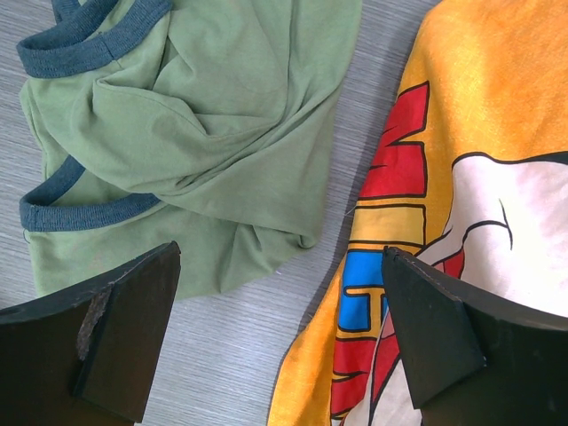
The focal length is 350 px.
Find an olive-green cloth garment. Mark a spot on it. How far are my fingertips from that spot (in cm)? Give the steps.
Where the fingertips would meet: pixel (278, 254), depth: about 14.9 cm
Olive-green cloth garment: pixel (180, 115), depth: about 21.1 cm
Ahead = object depth - fingertip depth = 21.1 - 14.9 = 6.2 cm
Right of the fingertips: about -6.1 cm
Down from the fingertips: about -7.7 cm
Total distance = sqrt(ahead^2 + right^2 + down^2) = sqrt(6.2^2 + (-6.1)^2 + (-7.7)^2) = 11.6 cm
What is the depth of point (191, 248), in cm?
24.9
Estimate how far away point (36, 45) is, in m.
0.218
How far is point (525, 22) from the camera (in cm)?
19.3
